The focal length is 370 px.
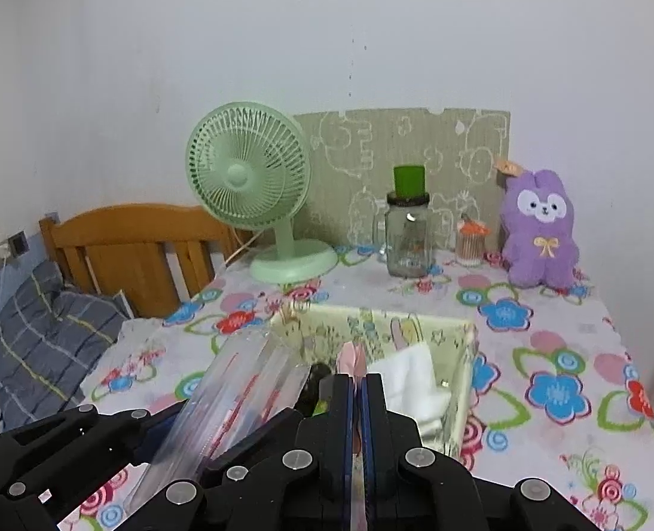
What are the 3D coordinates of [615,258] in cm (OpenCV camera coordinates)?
(60.1, -2.6, 59.9)

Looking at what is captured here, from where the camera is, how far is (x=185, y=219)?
0.868 metres

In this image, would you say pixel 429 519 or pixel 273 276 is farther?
pixel 273 276

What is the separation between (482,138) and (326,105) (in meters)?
0.307

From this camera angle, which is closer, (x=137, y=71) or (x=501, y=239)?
(x=501, y=239)

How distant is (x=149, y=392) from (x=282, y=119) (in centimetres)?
42.2

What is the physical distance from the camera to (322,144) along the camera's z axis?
0.724 meters

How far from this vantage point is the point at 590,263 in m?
0.626

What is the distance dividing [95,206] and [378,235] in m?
0.903

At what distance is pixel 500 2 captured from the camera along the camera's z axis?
0.490 meters

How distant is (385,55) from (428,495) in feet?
2.323

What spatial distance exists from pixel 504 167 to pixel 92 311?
1.135m

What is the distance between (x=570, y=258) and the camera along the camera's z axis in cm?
51.7

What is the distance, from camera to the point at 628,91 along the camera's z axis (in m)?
0.463

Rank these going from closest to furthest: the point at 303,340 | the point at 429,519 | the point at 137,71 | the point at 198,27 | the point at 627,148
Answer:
the point at 429,519
the point at 303,340
the point at 627,148
the point at 198,27
the point at 137,71

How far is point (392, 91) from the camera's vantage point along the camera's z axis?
0.636 metres

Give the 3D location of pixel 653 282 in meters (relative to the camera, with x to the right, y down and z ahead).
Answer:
(0.721, 0.022, 0.577)

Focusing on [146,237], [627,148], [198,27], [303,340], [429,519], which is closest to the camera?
[429,519]

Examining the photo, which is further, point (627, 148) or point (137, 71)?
point (137, 71)

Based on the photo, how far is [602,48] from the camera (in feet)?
1.478

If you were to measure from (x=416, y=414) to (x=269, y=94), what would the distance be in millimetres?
674

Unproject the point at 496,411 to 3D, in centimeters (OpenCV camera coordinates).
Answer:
(17.5, 15.0, 33.1)

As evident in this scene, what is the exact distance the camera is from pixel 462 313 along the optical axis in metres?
0.508
